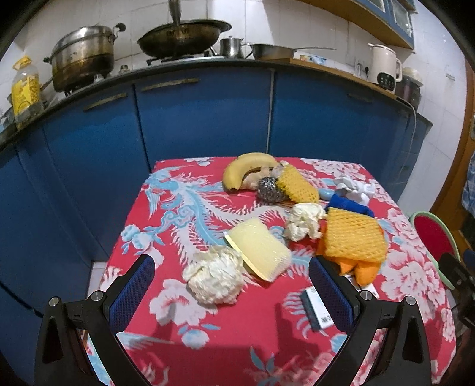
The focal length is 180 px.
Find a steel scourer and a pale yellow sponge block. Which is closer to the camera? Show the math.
Steel scourer: at (268, 188), depth ~ 28.2 cm
Pale yellow sponge block: at (259, 248), depth ~ 21.1 cm
Comparison: 21.1 < 28.2
Answer: pale yellow sponge block
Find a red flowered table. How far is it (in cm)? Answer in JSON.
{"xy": [237, 321], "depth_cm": 16.2}
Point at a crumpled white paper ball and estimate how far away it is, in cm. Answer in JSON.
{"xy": [215, 278], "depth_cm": 15.3}
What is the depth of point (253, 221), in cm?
24.4
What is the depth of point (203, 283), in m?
0.154
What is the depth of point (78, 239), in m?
0.629
